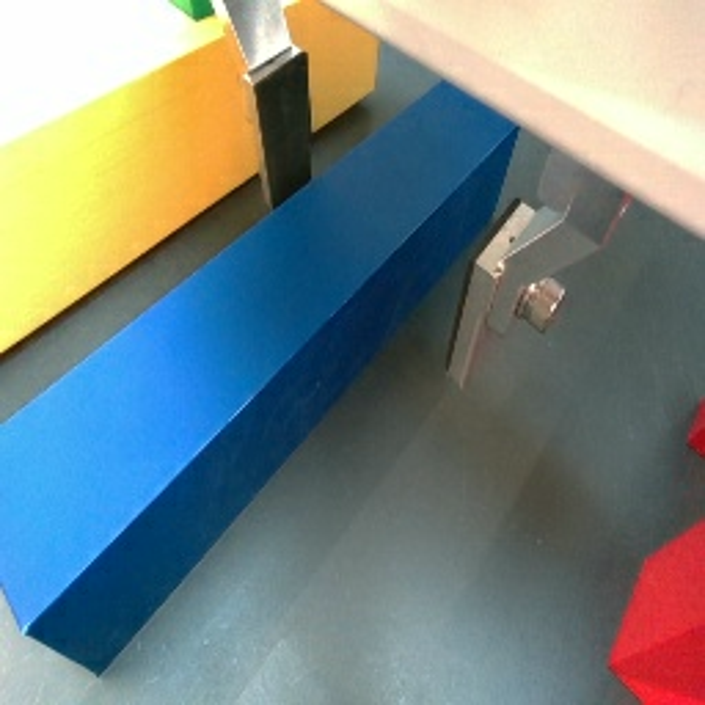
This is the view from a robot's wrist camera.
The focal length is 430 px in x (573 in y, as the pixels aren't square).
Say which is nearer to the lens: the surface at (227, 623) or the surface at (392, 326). surface at (227, 623)
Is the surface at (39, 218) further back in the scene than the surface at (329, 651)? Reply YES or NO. YES.
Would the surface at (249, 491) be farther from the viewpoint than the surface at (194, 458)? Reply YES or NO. YES.
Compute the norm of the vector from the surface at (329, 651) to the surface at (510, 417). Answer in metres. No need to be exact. 0.08
